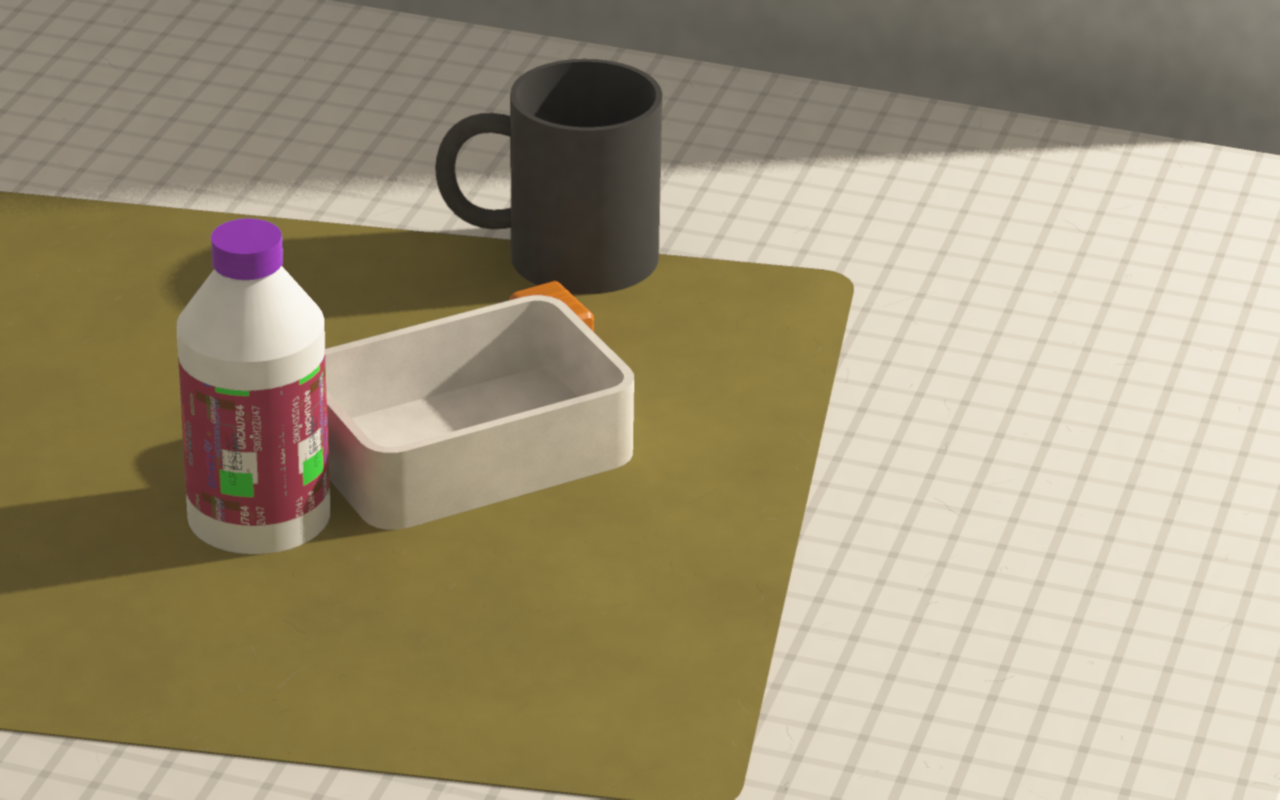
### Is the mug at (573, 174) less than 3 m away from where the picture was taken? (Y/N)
Y

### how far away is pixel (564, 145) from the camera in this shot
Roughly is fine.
1.8 m

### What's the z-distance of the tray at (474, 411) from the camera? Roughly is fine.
1.8 m

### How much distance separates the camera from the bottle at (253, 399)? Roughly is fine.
1.6 m

